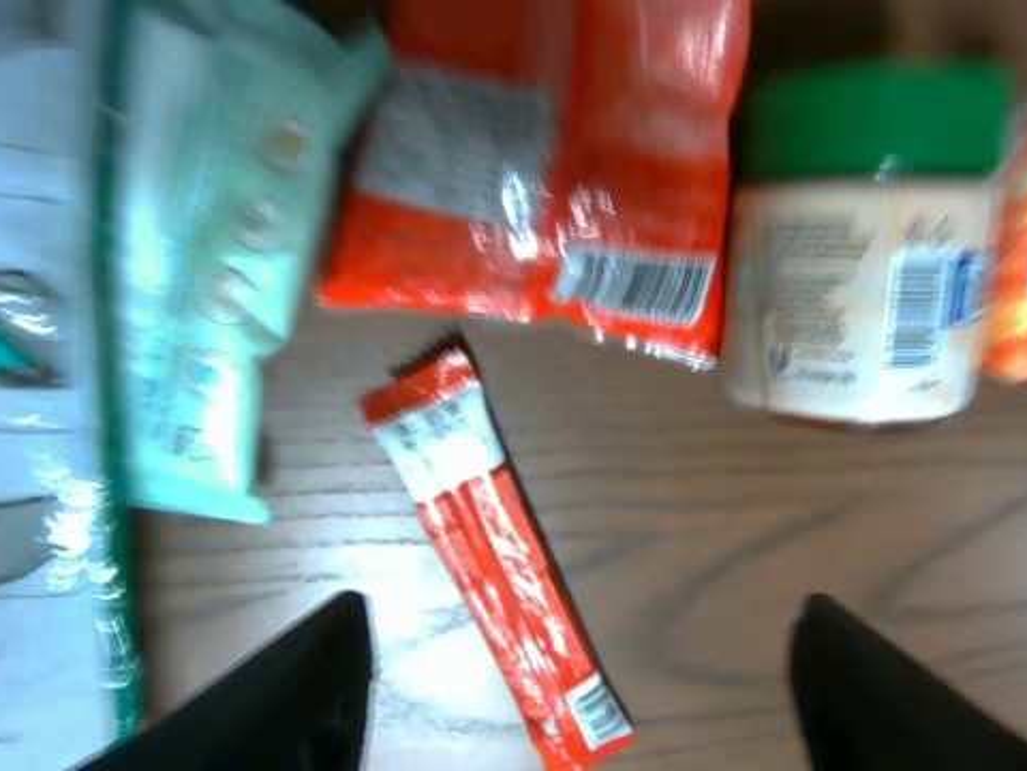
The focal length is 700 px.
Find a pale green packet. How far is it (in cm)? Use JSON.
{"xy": [251, 88], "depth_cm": 14.7}
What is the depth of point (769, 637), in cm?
25.9
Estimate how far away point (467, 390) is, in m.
0.195
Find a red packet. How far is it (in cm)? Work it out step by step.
Location: (431, 420)
Endpoints: (458, 588), (542, 546)
Apparent size = √((542 − 458)² + (588 − 546)²) = 94 px
Physical size ≈ 2.8 cm
Depth = focal length × physical size ÷ apparent size = 700 × 2.8 ÷ 94 = 20.9 cm
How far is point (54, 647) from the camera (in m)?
0.156
